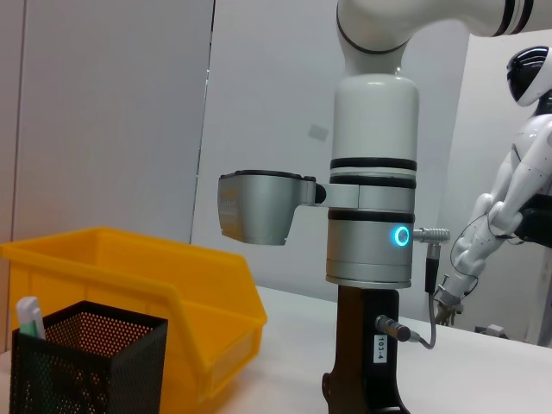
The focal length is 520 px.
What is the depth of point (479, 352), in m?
0.689
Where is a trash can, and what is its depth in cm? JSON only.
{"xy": [130, 284], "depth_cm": 42.9}
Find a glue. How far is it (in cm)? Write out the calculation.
Pixel: (30, 314)
Edge pixels: (25, 296), (33, 336)
Size in pixels = √((33 - 25)² + (336 - 296)²) = 41 px
True size ≈ 2.6 cm
Depth = focal length · true size / size in pixels = 520 · 2.6 / 41 = 33.0 cm
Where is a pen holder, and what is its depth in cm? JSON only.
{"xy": [86, 361], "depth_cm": 31.2}
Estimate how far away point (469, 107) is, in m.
2.452
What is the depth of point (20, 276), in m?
0.475
